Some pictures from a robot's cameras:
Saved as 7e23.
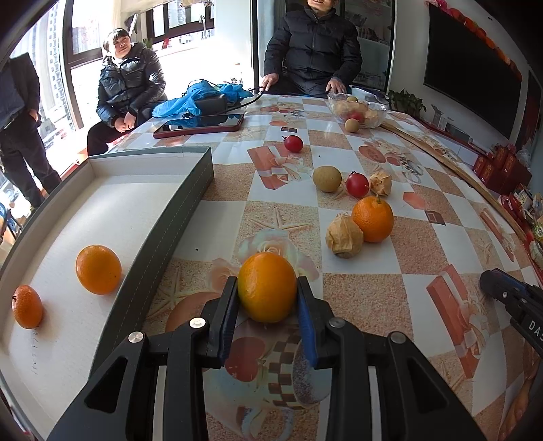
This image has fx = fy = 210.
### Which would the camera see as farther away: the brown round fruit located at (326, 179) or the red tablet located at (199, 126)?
The red tablet.

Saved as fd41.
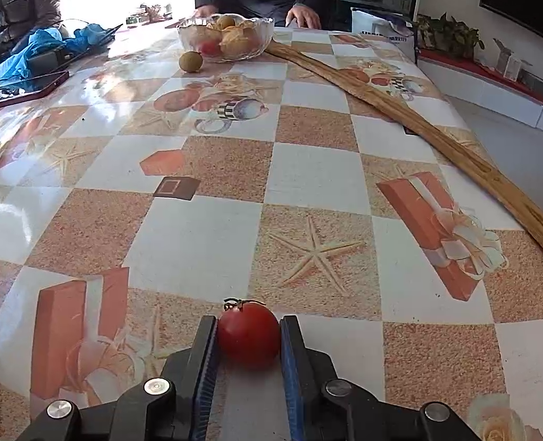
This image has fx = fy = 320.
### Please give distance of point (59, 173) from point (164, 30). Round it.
Approx. 48cm.

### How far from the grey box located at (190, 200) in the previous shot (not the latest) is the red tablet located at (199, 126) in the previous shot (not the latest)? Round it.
Approx. 22cm.

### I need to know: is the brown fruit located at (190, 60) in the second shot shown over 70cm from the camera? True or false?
False.

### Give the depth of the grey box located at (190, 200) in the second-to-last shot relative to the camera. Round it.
Approx. 16cm.

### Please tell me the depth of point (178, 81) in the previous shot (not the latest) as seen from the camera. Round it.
Approx. 111cm.

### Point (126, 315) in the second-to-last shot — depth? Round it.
Approx. 9cm.

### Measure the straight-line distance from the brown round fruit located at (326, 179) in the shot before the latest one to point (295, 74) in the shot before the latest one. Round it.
Approx. 115cm.

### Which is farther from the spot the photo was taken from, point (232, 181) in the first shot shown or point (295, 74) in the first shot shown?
Point (295, 74) in the first shot shown.

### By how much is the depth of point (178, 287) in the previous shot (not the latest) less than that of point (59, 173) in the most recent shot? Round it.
7cm.

